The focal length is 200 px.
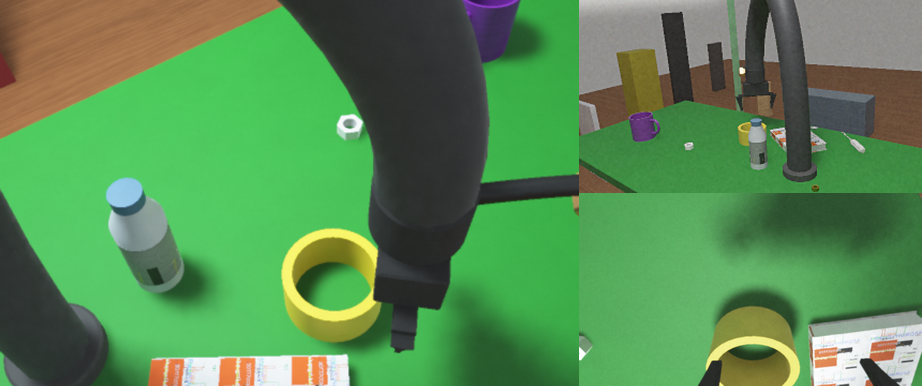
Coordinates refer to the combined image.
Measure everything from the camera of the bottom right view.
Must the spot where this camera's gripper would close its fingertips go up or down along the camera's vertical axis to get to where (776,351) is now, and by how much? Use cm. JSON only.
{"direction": "down", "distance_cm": 2.9}

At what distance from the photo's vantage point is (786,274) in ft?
0.675

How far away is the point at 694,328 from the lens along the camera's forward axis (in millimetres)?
240

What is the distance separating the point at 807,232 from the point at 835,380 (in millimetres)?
185

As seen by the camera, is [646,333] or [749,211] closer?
[749,211]

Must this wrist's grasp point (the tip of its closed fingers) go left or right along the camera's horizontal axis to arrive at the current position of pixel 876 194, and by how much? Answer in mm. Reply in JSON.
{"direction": "right", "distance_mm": 76}

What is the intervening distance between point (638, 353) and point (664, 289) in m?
0.108

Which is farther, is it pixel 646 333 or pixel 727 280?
pixel 646 333

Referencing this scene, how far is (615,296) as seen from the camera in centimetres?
21.9

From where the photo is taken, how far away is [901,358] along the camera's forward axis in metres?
0.233

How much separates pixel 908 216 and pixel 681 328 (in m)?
0.251

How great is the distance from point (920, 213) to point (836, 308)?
0.368 ft

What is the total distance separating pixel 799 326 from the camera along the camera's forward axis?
9.38 inches

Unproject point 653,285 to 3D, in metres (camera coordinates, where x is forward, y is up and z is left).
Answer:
(0.213, 0.004, 0.101)

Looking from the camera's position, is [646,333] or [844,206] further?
[646,333]

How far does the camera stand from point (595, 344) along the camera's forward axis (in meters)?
0.254

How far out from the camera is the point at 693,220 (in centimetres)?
18.0

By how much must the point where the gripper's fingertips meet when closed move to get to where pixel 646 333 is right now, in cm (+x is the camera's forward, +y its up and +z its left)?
(10.2, -0.3, 15.3)

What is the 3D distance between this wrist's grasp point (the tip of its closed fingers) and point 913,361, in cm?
18.7

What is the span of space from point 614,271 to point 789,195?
0.182 m

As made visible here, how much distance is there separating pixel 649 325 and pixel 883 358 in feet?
0.891

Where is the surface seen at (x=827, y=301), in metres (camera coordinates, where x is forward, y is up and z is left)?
(0.221, -0.013, -0.084)

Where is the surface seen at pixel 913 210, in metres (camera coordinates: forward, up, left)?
(0.175, 0.068, -0.140)

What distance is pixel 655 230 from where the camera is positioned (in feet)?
0.606

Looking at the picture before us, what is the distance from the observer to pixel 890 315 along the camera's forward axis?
0.228 m
